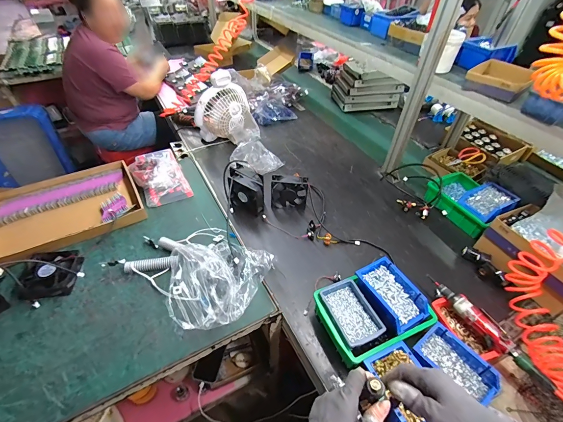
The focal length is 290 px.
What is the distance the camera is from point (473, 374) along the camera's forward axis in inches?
24.17

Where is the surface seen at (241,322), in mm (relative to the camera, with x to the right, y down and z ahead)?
(-99, 272, 703)

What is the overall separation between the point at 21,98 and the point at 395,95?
2.196 meters

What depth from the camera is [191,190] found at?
1.026 metres

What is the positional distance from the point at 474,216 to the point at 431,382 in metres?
0.691

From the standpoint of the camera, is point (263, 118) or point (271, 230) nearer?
point (271, 230)

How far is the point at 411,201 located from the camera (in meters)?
0.995

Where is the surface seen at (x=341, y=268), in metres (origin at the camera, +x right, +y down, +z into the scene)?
(0.174, 0.166, 0.835)

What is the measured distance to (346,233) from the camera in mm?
949

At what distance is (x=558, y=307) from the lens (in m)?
0.728

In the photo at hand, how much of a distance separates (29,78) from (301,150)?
1685 millimetres

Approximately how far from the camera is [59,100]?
5.952ft

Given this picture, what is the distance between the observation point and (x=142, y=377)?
0.614m

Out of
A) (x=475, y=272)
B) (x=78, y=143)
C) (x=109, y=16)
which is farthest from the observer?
(x=78, y=143)

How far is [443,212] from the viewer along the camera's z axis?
0.994 meters

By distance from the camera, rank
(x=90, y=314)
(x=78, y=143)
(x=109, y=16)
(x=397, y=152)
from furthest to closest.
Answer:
(x=78, y=143), (x=109, y=16), (x=397, y=152), (x=90, y=314)

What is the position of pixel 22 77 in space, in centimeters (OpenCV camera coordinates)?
(-150.3, -77.5, 167.0)

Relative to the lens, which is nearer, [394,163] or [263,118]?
[394,163]

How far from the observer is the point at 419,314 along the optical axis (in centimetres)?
66.5

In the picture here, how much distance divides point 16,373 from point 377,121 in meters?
1.555

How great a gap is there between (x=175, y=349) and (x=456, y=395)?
551 millimetres

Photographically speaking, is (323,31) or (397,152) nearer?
(397,152)

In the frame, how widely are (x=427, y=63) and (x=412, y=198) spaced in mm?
422
